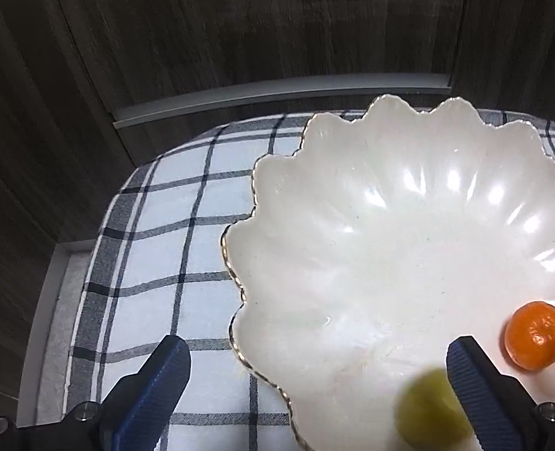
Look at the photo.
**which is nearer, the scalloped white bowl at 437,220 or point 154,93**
For the scalloped white bowl at 437,220 versus point 154,93, closer to the camera is the scalloped white bowl at 437,220.

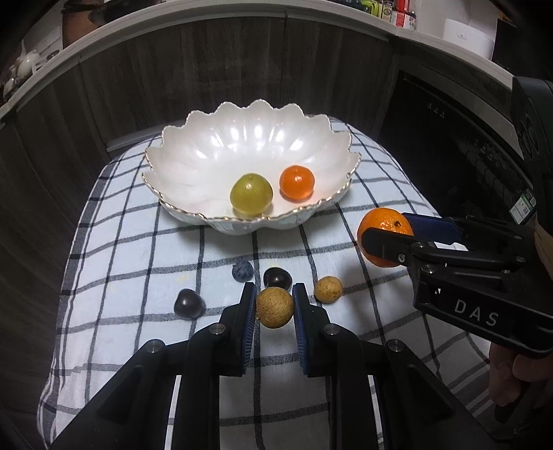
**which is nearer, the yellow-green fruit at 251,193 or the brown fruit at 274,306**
For the yellow-green fruit at 251,193 versus the brown fruit at 274,306, closer to the camera is the brown fruit.

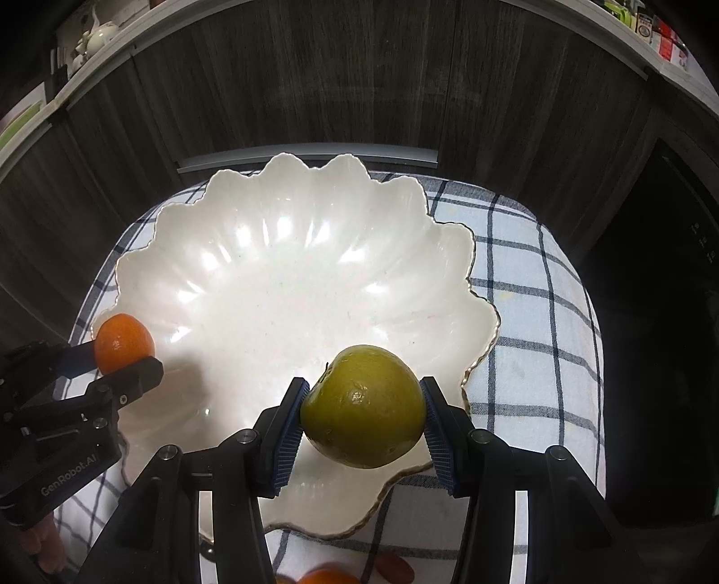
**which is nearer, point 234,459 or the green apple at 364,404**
For point 234,459 versus the green apple at 364,404, closer to the camera is point 234,459.

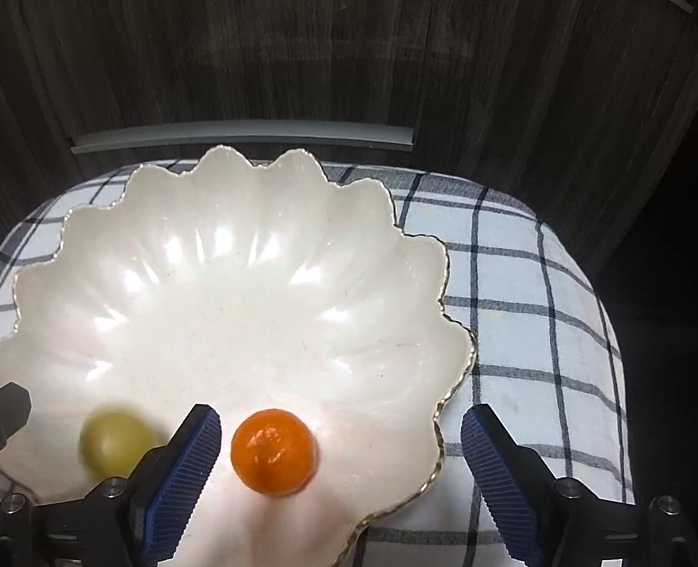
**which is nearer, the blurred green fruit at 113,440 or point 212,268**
For the blurred green fruit at 113,440 versus point 212,268, closer to the camera is the blurred green fruit at 113,440.

